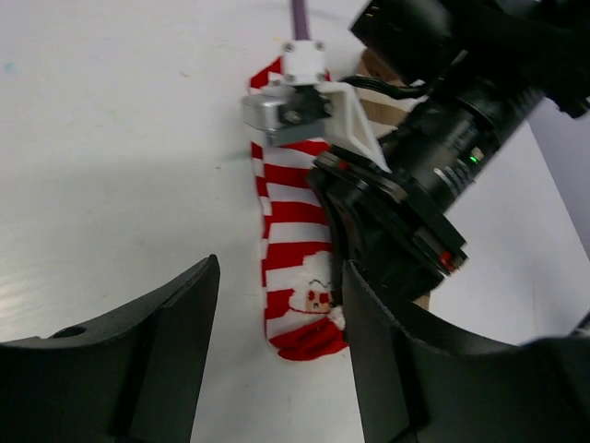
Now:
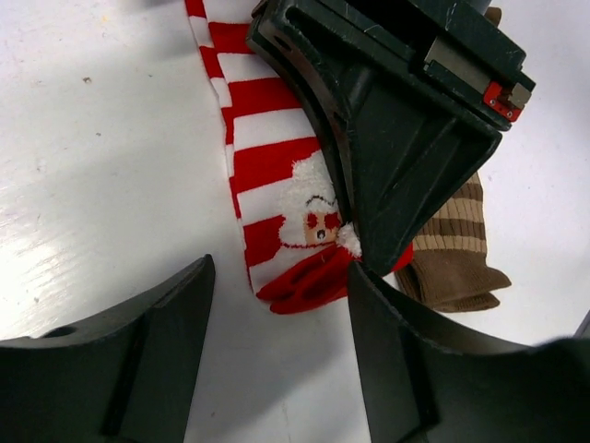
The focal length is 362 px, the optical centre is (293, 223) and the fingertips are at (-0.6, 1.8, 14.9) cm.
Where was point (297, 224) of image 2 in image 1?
[301, 296]
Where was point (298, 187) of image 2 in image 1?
[305, 272]
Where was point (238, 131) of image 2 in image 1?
[272, 231]
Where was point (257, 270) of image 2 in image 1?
[271, 323]
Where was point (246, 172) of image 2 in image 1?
[274, 257]
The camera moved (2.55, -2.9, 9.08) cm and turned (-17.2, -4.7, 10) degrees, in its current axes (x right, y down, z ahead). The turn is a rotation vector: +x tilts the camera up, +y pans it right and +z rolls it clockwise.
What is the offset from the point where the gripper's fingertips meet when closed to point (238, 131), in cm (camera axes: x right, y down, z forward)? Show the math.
Match in image 1: (272, 231)
Lens distortion: small
With the camera's turn undone = (272, 231) rotated by (17.2, 4.7, -10) degrees = (294, 121)
Parallax in x = 294 − 238 = 56 px
Pixels from centre = 294 − 293 = 1 px
Depth = (focal length × move right − pixels from centre × move ahead) ÷ parallax = (362 × 2.55 − 1 × 9.08) ÷ 56 = (923.1 − 9.08) ÷ 56 = 914.02 ÷ 56 = 16.3 cm
Right of the camera = (x − centre x) × depth ÷ focal length = (238 − 293) × 16.3 ÷ 362 = -2.5 cm
Down from the camera = (y − centre y) × depth ÷ focal length = (131 − 223) × 16.3 ÷ 362 = -4.1 cm
From the fingertips = (right, down, depth) − fingertips = (-2.5, -4.1, 16.3) − (-0.6, 1.8, 14.9) = (-1.9, -5.9, 1.4) cm
Between the fingers? no
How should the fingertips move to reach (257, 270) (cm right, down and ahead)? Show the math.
Match in image 1: (271, 323)
Lens distortion: small
With the camera's turn undone = (271, 323) rotated by (17.2, 4.7, -10) degrees = (309, 212)
Parallax in y = 212 − 270 = -58 px
Pixels from centre = 212 − 223 = -11 px
Depth = (focal length × move down − pixels from centre × move ahead) ÷ parallax = (362 × (-2.9) − (-11) × 9.08) ÷ (-58) = (-1049.8 − (-99.88)) ÷ (-58) = -949.92 ÷ (-58) = 16.4 cm
Right of the camera = (x − centre x) × depth ÷ focal length = (257 − 293) × 16.4 ÷ 362 = -1.6 cm
Down from the camera = (y − centre y) × depth ÷ focal length = (270 − 223) × 16.4 ÷ 362 = 2.1 cm
From the fingertips = (right, down, depth) − fingertips = (-1.6, 2.1, 16.4) − (-0.6, 1.8, 14.9) = (-1.0, 0.3, 1.5) cm
Between the fingers? maybe
